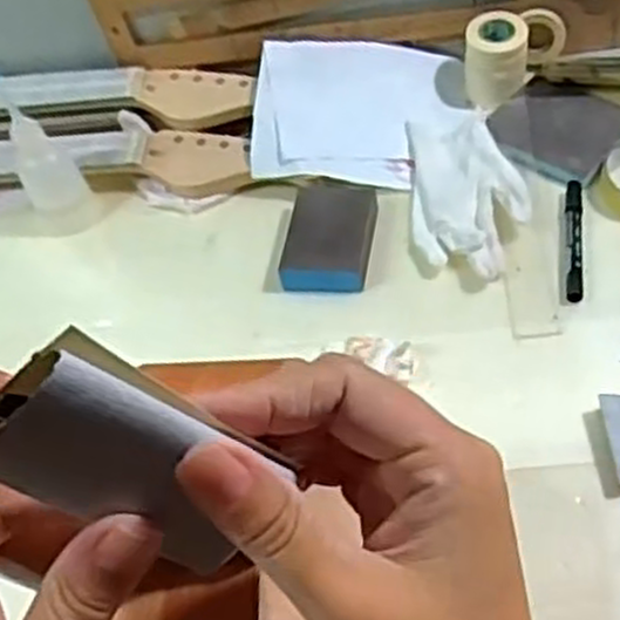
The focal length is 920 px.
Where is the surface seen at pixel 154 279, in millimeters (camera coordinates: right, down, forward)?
(-132, -24, 823)

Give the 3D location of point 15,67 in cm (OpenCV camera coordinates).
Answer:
(-27.8, -22.7, 96.0)

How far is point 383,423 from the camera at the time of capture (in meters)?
0.216

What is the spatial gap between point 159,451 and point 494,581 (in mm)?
82

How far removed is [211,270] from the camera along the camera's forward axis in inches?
32.20

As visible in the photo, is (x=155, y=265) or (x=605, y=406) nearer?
(x=605, y=406)

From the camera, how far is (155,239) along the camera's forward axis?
85.1 centimetres

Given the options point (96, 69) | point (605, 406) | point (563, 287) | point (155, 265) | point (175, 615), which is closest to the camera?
point (175, 615)

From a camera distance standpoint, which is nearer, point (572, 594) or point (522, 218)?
point (572, 594)

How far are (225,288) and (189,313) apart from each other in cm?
3.7

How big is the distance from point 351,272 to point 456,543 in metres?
0.579

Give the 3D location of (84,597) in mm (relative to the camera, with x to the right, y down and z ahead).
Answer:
(-52, 67, 213)

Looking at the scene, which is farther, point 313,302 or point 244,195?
point 244,195

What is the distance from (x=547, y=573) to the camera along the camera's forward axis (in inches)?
23.01

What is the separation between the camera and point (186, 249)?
0.837 m

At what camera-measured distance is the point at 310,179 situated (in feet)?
2.750

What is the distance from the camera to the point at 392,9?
2.929 feet

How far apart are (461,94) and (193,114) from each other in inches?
10.00

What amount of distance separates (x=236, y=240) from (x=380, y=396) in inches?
24.46

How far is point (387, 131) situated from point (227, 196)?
0.516 feet

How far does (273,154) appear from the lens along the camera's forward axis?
852 millimetres

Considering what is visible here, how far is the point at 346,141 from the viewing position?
0.856m

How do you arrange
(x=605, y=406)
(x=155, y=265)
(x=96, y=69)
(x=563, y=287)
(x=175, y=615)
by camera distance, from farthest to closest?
(x=96, y=69) > (x=155, y=265) > (x=563, y=287) > (x=605, y=406) > (x=175, y=615)
